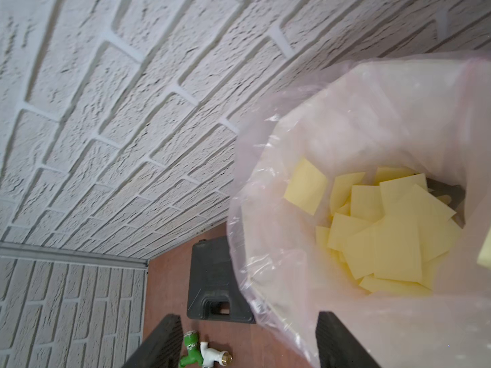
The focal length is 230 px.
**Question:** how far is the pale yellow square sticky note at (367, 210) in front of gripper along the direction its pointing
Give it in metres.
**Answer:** 0.214

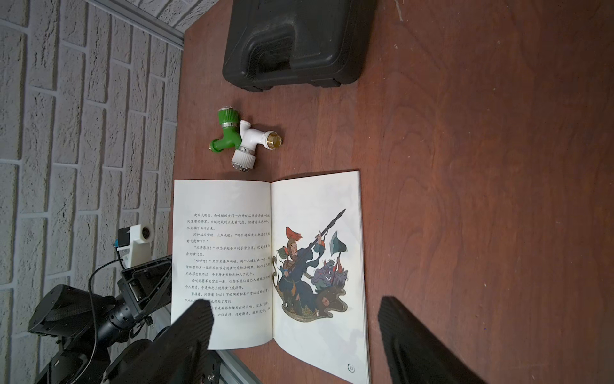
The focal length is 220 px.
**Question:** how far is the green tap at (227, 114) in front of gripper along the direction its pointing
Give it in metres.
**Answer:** 0.364

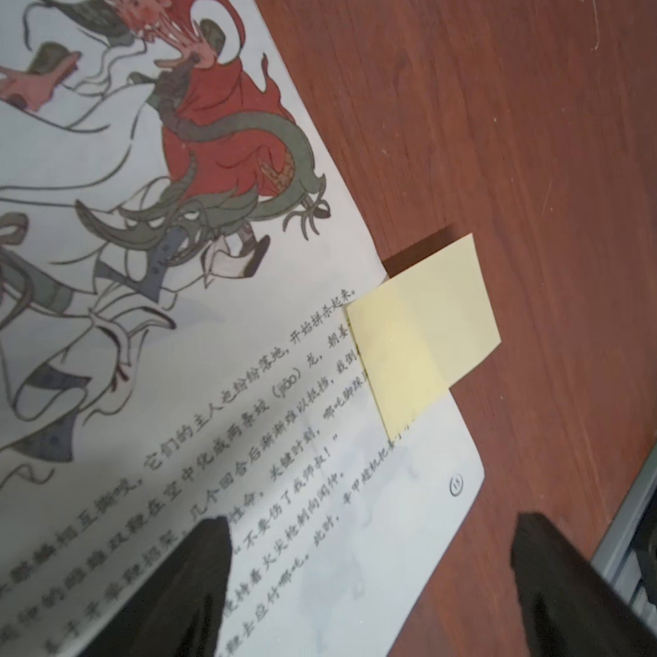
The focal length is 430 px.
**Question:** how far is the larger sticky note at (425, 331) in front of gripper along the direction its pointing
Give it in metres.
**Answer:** 0.089

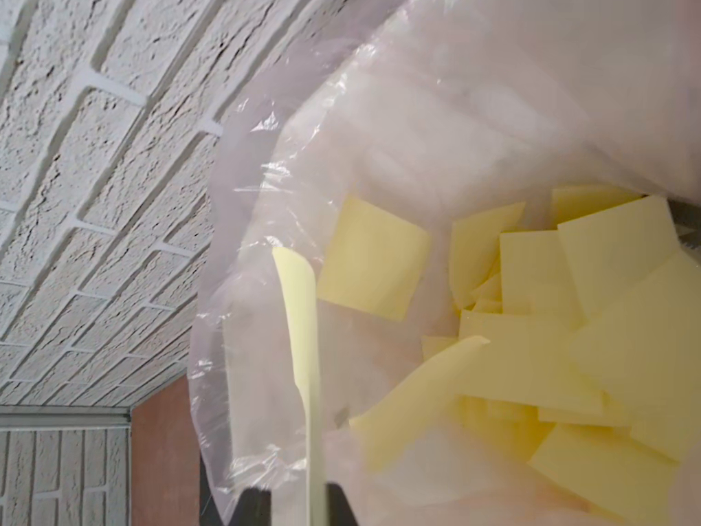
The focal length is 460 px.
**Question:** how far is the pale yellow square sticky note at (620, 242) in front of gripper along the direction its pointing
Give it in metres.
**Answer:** 0.153

